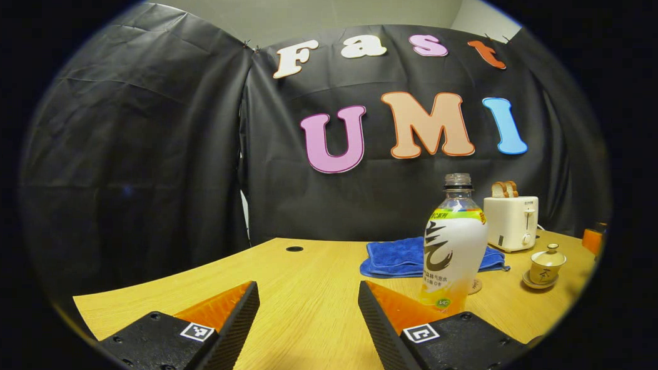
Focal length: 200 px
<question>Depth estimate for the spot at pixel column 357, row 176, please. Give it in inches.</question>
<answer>~31.0 in</answer>
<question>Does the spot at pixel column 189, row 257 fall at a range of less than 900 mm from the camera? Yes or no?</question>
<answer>yes</answer>
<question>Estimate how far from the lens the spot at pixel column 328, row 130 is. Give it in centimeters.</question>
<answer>~83.4 cm</answer>
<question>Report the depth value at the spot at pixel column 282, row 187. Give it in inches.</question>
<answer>~32.1 in</answer>
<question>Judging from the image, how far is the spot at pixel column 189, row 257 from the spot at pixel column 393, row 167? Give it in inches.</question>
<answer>~33.2 in</answer>
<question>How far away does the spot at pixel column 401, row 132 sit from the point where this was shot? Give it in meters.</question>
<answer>~0.714 m</answer>
